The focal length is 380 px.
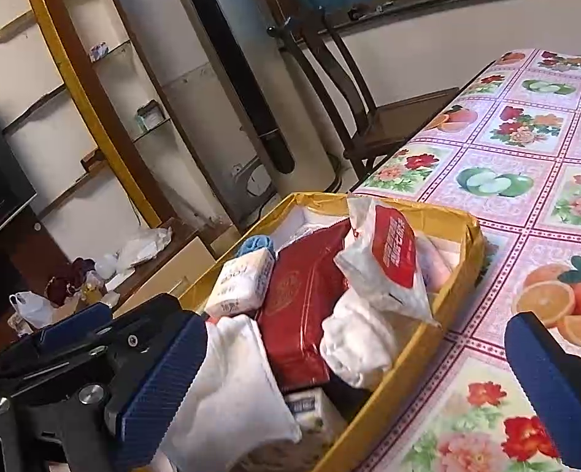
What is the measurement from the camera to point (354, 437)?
0.19 m

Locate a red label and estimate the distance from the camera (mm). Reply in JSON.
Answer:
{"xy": [388, 263], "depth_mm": 236}

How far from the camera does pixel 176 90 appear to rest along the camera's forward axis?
1.97 metres

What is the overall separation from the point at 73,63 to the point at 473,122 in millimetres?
1905

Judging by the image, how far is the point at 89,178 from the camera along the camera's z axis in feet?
5.94

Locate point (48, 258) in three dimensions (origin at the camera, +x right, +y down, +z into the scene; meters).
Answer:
(-1.322, 0.147, 1.744)

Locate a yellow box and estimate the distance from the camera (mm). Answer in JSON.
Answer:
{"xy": [462, 272], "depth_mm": 245}

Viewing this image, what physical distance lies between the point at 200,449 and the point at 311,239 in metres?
0.19

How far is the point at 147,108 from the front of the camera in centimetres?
184.7

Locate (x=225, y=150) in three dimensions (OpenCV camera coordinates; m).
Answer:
(-0.402, -0.506, 2.229)

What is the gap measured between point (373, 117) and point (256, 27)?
2.771 feet

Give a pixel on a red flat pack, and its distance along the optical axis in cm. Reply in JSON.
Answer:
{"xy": [300, 305], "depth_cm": 25.1}

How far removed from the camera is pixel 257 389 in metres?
0.21

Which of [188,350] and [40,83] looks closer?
[188,350]

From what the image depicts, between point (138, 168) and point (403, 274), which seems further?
point (138, 168)

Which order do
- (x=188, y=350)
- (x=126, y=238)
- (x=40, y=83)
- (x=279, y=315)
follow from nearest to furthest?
(x=188, y=350) < (x=279, y=315) < (x=40, y=83) < (x=126, y=238)

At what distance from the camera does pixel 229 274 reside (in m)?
0.32

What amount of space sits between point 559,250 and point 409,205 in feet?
0.46

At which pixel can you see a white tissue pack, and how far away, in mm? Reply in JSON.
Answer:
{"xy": [238, 281], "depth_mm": 292}

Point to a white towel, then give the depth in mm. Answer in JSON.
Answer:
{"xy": [234, 387], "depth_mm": 224}

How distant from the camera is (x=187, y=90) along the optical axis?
2.00 m

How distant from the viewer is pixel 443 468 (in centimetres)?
17.8
